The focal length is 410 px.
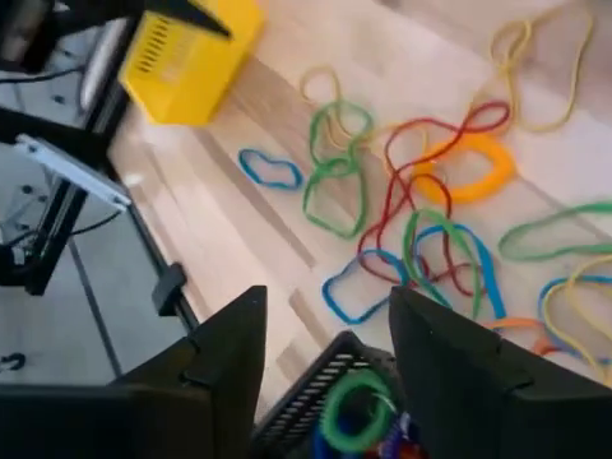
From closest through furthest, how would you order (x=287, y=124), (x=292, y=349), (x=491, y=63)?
(x=491, y=63) → (x=292, y=349) → (x=287, y=124)

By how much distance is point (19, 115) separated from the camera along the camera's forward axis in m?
0.48

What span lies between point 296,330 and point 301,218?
90mm

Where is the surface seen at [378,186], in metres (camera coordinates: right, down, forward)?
(0.051, -0.030, 0.298)

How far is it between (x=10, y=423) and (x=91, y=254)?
2.77 metres

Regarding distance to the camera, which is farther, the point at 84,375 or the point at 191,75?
the point at 84,375

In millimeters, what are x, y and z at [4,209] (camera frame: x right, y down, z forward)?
(-2347, -154, 3103)

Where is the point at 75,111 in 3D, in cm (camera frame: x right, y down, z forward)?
(-36.0, -18.4, 63.0)

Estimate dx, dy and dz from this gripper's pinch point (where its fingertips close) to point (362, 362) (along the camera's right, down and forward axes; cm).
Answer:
(3.0, 6.7, 15.8)

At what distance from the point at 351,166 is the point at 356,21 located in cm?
11.7

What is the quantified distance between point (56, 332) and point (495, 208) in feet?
10.15

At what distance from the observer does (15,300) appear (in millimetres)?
3218

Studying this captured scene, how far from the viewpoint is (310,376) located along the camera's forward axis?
250 mm

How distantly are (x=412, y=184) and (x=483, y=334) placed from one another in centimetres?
21.5

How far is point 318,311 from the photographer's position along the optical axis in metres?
0.32

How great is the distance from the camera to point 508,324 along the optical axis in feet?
0.77

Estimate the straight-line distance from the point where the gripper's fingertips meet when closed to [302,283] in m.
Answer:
0.22

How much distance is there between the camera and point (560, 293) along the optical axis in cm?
22.2

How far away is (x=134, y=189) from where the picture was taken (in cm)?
51.2

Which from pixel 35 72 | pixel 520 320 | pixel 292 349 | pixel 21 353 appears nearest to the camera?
pixel 35 72

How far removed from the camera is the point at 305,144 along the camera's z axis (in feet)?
1.13

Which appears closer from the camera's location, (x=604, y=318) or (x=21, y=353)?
(x=604, y=318)

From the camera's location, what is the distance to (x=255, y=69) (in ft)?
1.29

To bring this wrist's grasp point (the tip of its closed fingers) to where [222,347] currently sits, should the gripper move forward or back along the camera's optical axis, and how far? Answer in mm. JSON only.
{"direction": "back", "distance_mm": 39}

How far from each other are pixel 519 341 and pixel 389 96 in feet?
0.60

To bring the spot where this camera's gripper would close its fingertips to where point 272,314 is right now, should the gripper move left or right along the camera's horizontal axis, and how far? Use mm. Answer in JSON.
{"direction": "left", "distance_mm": 35}
